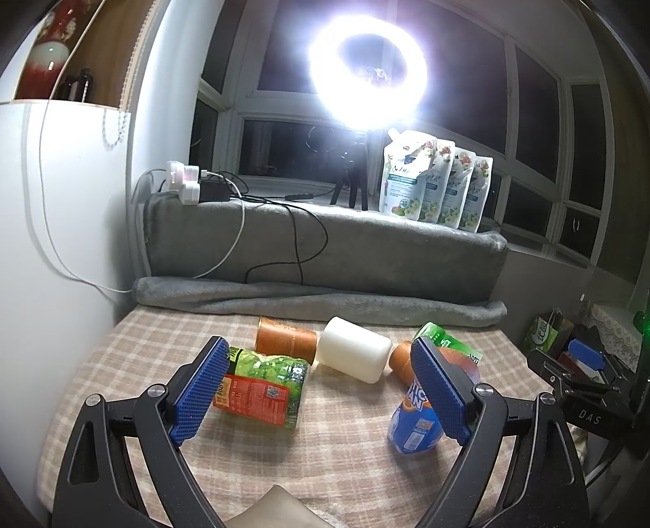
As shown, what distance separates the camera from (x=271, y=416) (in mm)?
210

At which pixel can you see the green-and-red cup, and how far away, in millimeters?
(264, 384), 218 millimeters

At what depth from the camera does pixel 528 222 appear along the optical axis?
4.165 ft

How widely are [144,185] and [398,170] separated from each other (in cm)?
57.8

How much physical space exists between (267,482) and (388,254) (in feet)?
1.37

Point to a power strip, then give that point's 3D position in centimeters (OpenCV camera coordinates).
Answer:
(190, 185), at (-22.8, -14.9, 38.0)

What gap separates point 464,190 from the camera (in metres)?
0.53

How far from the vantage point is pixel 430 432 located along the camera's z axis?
0.19 metres

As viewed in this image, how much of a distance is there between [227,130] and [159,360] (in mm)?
1010

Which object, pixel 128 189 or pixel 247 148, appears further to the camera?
pixel 247 148

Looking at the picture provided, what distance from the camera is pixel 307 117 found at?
974mm

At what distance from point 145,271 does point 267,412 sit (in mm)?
410

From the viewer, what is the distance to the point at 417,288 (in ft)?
1.64

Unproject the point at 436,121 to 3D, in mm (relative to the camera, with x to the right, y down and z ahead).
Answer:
(600, -767, 1017)

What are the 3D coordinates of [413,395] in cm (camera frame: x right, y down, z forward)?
(8.9, 12.0, 20.7)

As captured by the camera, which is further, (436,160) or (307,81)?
(307,81)

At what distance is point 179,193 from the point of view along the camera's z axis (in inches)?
15.35

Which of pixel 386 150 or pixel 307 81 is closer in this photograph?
pixel 386 150

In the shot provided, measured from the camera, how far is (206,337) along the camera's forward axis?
0.36m
